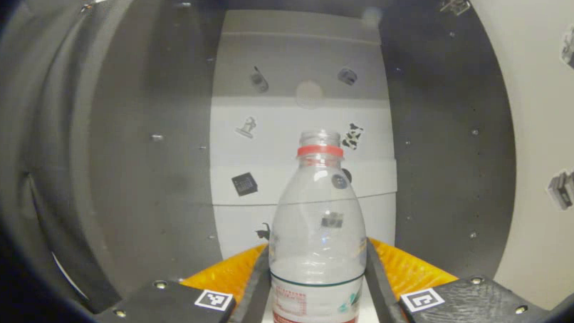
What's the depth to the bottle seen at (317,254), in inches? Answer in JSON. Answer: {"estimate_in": 4.0}
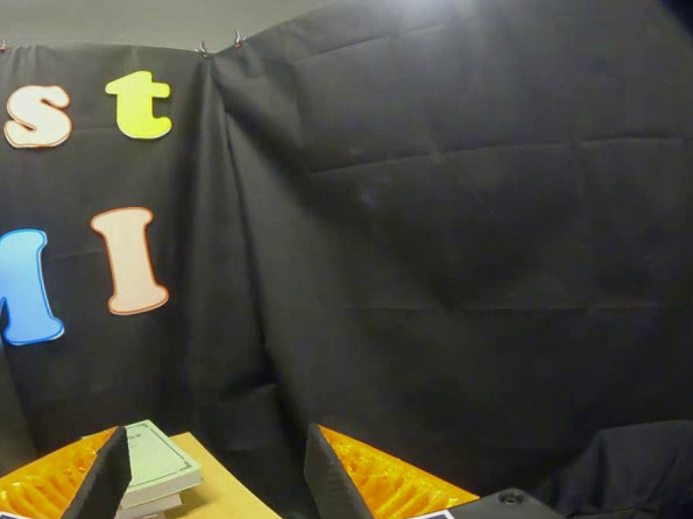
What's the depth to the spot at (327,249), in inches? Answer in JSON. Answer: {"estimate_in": 33.0}
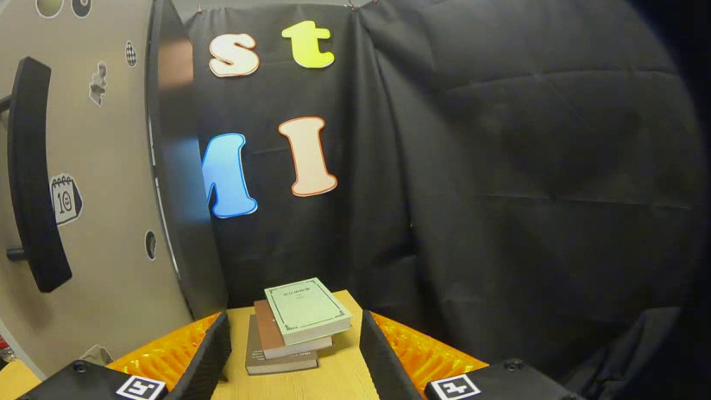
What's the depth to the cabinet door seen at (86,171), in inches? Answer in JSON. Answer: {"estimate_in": 5.9}
